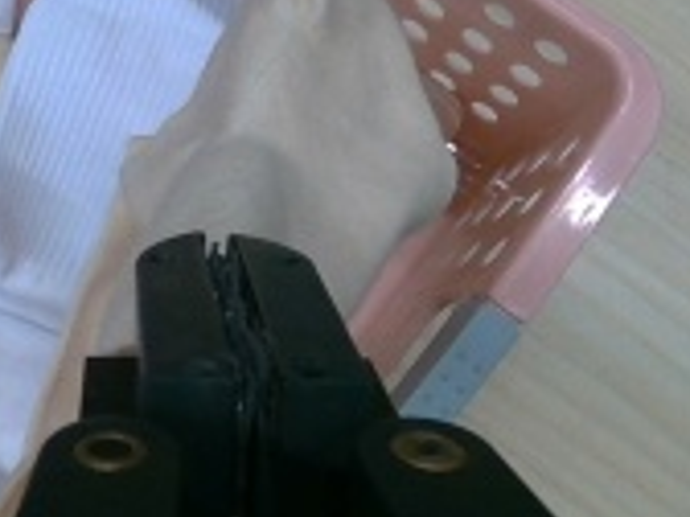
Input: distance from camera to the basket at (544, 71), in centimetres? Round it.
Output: 24
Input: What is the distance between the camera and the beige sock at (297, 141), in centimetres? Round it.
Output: 14
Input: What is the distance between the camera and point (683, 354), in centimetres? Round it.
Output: 30
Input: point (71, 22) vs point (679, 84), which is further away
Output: point (679, 84)
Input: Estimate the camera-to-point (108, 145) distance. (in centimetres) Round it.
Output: 26
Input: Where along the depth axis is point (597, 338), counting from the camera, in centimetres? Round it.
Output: 30
